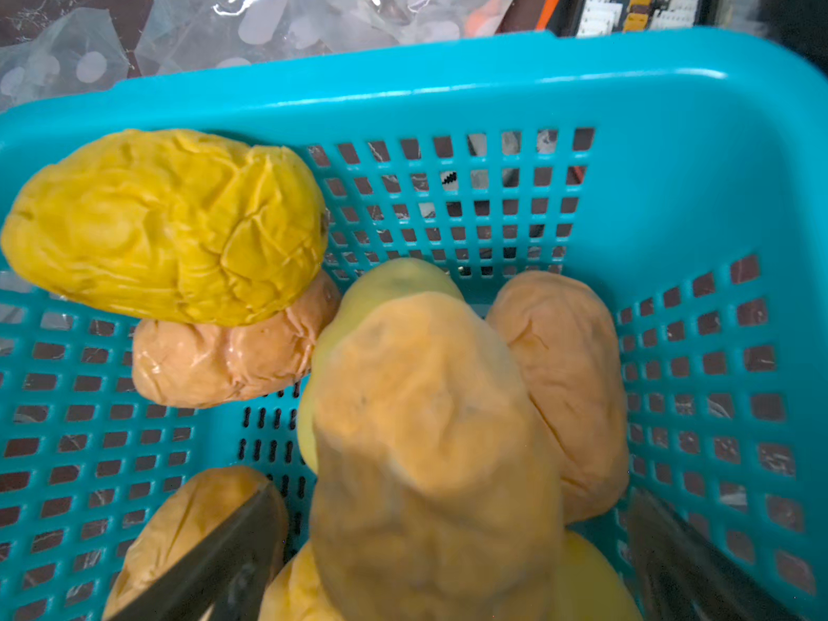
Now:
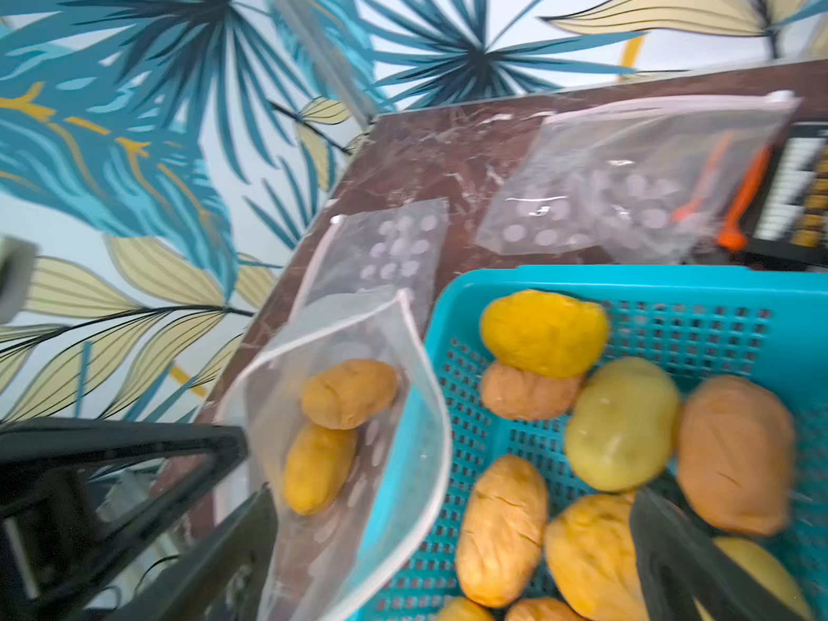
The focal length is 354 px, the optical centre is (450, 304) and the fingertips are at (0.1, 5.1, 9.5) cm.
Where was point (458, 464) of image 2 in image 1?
[103, 516]
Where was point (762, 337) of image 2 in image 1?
[583, 192]
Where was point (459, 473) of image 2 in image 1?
[112, 531]
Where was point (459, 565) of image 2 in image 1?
out of view
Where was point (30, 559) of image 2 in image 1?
out of view
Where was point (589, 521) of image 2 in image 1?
[318, 585]
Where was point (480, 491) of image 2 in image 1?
[125, 573]
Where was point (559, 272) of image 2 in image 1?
[201, 87]
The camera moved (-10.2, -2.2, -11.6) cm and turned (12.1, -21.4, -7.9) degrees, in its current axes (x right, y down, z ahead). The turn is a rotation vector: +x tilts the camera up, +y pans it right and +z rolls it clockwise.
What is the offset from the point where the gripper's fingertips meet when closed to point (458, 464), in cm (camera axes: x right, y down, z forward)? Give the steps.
In image 1: (103, 516)
Lens distortion: small
With the camera's turn undone = (103, 516) rotated by (-12.1, 21.4, 7.9) degrees = (250, 521)
Disparity in x = 250 - 458 = -208 px
Pixels from centre = 250 - 450 = -200 px
Depth = (focal length · move right - pixels from centre · move ahead) / disparity = (354 · (-10.2) - (-200) · (-11.6)) / (-208) = (-3610.8 - 2320) / (-208) = -5930.8 / (-208) = 28.5 cm
Right of the camera ≈ 0.7 cm
Down from the camera ≈ 12.0 cm
From the fingertips = (right, down, depth) - fingertips = (0.7, 12.0, 28.5) - (0.1, 5.1, 9.5) = (0.6, 6.9, 19.0) cm
Would the fingertips close on that exact spot? no
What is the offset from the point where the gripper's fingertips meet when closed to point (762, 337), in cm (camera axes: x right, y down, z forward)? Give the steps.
In image 1: (583, 192)
Lens distortion: small, but non-square pixels can throw off triangulation
Depth ≈ 21.8 cm
Right of the camera ≈ 19.3 cm
Down from the camera ≈ 1.9 cm
From the fingertips = (right, down, depth) - fingertips = (19.3, 1.9, 21.8) - (0.1, 5.1, 9.5) = (19.2, -3.2, 12.3) cm
Would the fingertips close on that exact spot? no
